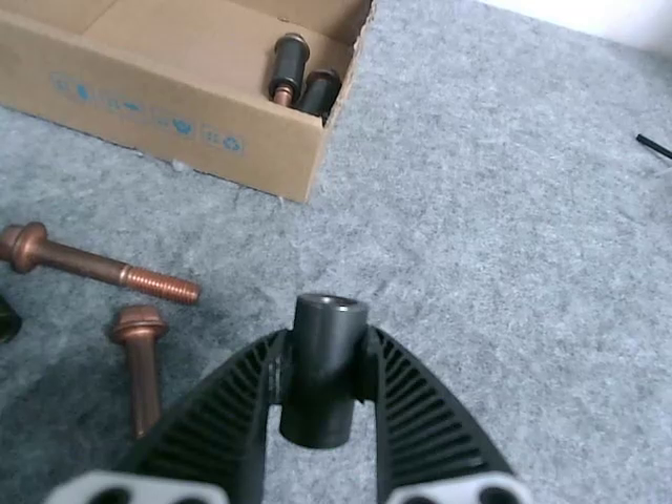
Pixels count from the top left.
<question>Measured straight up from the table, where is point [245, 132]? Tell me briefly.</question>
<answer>Measured up from the table, point [245, 132] is at 35 mm.</answer>
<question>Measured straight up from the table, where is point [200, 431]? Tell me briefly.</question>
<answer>Measured up from the table, point [200, 431] is at 88 mm.</answer>
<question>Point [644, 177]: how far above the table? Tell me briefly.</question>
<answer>Measured up from the table, point [644, 177] is at 0 mm.</answer>
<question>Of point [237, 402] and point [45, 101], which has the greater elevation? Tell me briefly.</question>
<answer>Of point [237, 402] and point [45, 101], point [237, 402] is higher.</answer>
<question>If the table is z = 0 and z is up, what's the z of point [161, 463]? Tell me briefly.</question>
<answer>Measured up from the table, point [161, 463] is at 92 mm.</answer>
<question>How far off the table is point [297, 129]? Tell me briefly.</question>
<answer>Measured up from the table, point [297, 129] is at 45 mm.</answer>
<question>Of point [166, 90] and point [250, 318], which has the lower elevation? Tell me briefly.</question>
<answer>The one that's lower is point [250, 318].</answer>
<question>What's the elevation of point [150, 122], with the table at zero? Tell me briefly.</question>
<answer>Relative to the table, the height of point [150, 122] is 24 mm.</answer>
